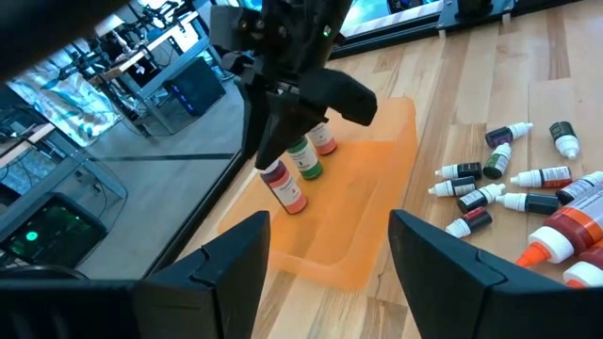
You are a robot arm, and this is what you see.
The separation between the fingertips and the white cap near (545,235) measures 0.231 meters.
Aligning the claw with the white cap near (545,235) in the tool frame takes 0.184 meters right and 0.076 meters down.
